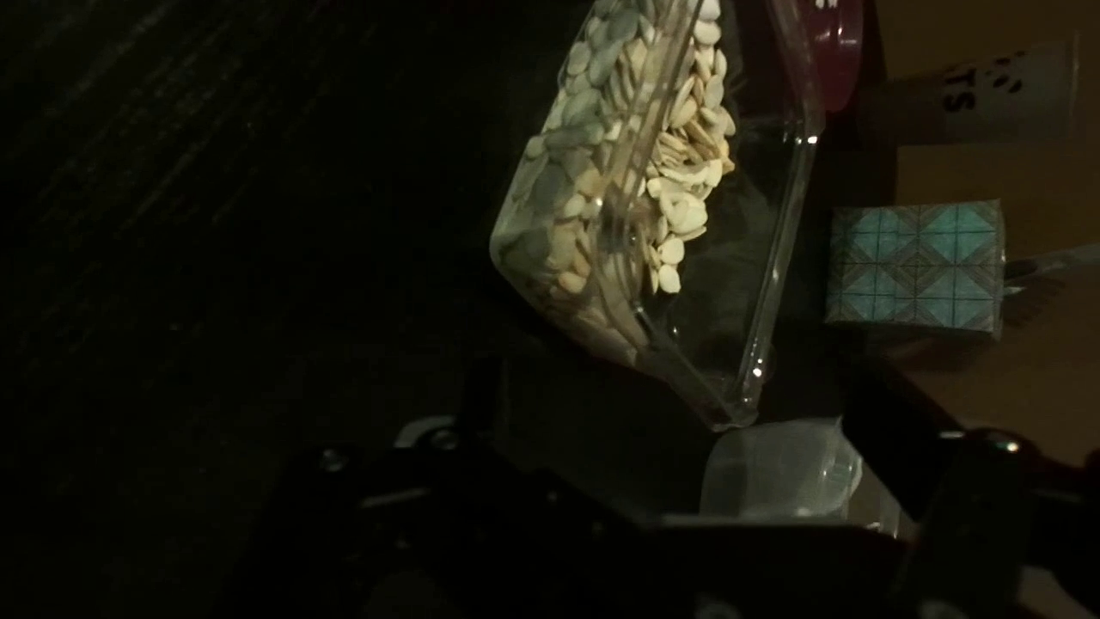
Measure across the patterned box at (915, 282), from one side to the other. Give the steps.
Physical size ~ 10.3 cm
Edges: (912, 326), (921, 206)
Apparent size = sqrt((921 - 912)**2 + (326 - 206)**2) = 120 px
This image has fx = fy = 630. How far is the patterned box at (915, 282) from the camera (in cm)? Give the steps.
Distance from the camera = focal length * physical size / apparent size = 630 * 10.3 / 120 = 54.1 cm
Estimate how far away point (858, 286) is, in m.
0.561
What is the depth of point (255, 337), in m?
0.167
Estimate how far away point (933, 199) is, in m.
0.777
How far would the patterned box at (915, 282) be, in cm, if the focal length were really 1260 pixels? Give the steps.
Distance from the camera = focal length * physical size / apparent size = 1260 * 10.3 / 120 = 108.2 cm
